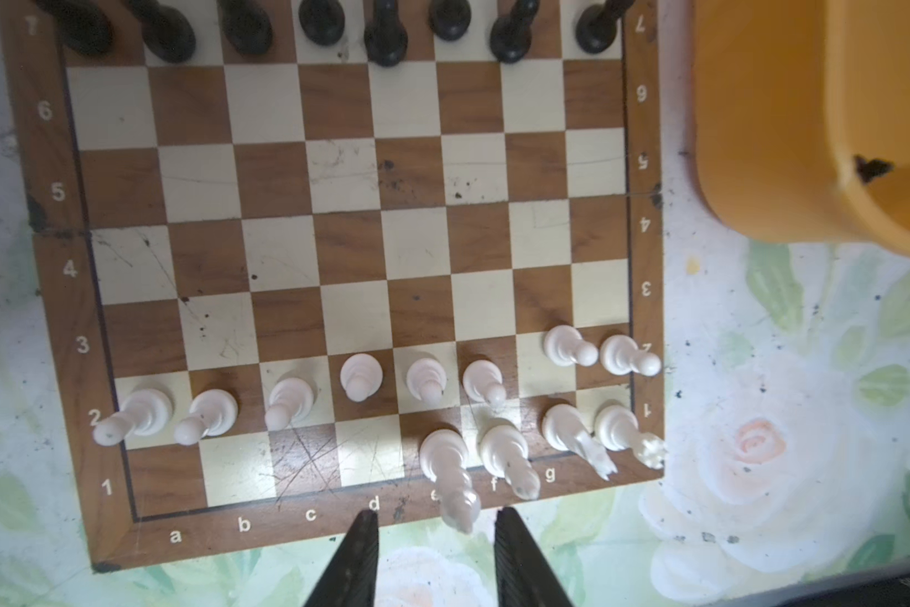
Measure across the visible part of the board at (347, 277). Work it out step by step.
Actual size ≈ 23.9 cm
Edge pixels: (40, 286), (662, 268)
Apparent size = √((662 − 40)² + (286 − 268)²) = 622 px
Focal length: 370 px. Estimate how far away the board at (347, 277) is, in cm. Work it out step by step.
Depth = focal length × actual size / apparent size = 370 × 23.9 / 622 = 14.2 cm
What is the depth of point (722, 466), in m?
0.193
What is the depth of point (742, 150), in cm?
14.3
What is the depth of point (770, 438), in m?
0.195
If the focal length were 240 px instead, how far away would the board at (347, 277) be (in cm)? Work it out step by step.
Depth = focal length × actual size / apparent size = 240 × 23.9 / 622 = 9.2 cm
